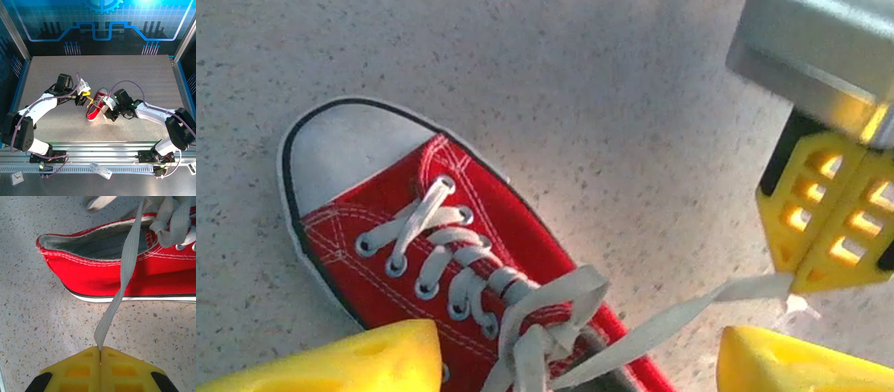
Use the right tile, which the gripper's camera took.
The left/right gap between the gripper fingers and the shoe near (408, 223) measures 67 mm left.
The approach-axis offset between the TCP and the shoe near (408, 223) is 108 mm.
